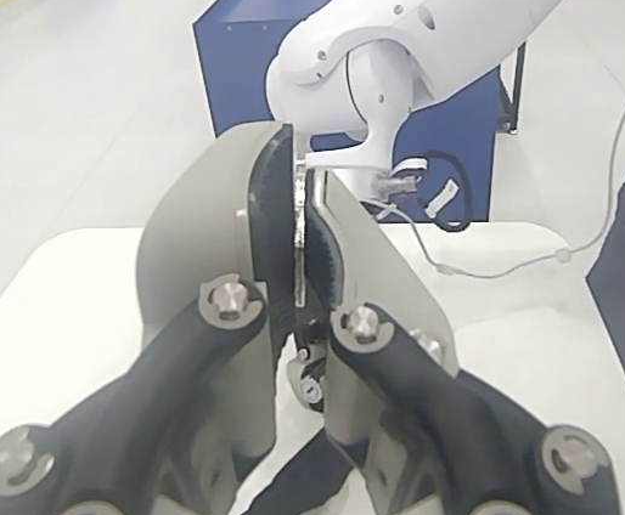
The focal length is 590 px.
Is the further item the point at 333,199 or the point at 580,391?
the point at 580,391

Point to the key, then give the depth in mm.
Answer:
[298, 220], 125 mm

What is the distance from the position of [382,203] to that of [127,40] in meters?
3.128

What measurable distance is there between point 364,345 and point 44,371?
0.523 metres

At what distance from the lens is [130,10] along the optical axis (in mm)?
3564

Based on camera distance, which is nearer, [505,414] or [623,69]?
[505,414]

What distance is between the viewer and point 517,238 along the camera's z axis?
0.616 m

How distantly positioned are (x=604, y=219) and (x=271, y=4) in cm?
121.2

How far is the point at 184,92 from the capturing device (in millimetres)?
2485

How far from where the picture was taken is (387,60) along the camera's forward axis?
402 mm

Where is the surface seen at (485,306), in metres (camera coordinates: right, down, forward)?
(0.160, 0.045, 0.550)

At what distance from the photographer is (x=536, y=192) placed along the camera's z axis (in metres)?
1.744

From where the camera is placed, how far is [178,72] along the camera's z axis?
266.8 centimetres

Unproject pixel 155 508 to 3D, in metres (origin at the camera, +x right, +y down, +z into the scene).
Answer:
(-0.018, 0.029, 0.070)

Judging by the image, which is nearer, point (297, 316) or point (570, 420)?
point (297, 316)

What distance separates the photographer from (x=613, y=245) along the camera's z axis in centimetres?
89.9

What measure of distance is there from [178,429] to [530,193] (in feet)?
5.951

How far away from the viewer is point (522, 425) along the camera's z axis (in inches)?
3.24
